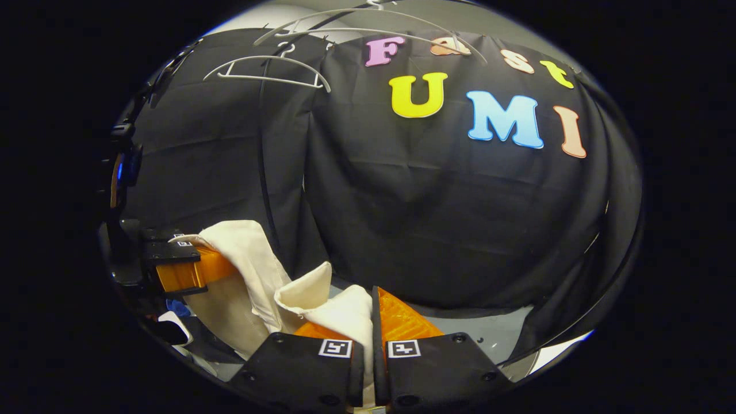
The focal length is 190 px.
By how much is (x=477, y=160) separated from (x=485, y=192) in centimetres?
15.1

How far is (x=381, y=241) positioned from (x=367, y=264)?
6.68 inches

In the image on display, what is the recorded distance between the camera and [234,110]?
1.781ft

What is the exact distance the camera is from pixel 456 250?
2.366ft

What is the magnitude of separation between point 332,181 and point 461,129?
26.27 inches

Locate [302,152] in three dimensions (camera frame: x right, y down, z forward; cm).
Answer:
(-38.0, -37.8, 95.0)

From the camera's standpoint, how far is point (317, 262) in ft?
3.404

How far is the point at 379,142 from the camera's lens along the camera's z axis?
78.2 centimetres

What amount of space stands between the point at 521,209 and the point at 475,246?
0.279 m

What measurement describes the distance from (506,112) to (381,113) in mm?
584

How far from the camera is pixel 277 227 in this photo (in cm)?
92.5

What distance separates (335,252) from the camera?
39.03 inches

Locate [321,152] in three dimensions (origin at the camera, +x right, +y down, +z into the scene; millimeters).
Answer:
(-256, -356, 917)

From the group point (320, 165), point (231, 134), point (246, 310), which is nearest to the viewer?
point (246, 310)

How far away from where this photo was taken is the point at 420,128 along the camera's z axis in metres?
0.701

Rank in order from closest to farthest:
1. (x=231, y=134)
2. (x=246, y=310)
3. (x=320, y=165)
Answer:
1. (x=246, y=310)
2. (x=231, y=134)
3. (x=320, y=165)

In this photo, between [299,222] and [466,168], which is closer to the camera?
[466,168]

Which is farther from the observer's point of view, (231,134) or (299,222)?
(299,222)

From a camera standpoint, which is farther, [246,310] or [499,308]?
[499,308]

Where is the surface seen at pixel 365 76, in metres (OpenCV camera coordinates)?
(-0.023, -0.836, 0.748)

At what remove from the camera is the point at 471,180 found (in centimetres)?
65.2

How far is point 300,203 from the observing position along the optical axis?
100.1cm

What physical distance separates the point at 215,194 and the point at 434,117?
1.030 metres
